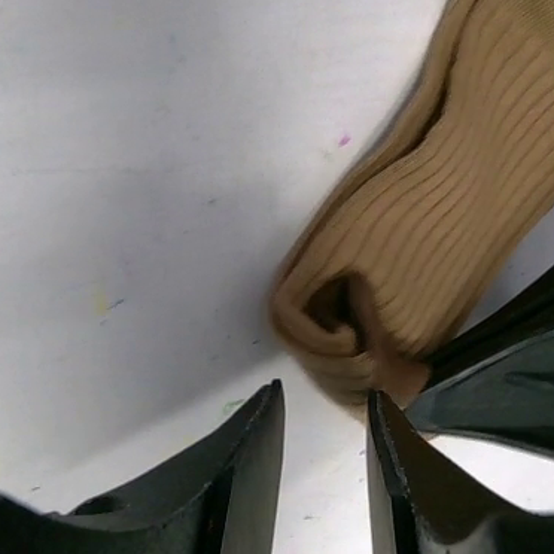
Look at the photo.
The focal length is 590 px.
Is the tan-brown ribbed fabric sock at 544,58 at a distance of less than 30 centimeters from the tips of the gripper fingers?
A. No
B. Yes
B. Yes
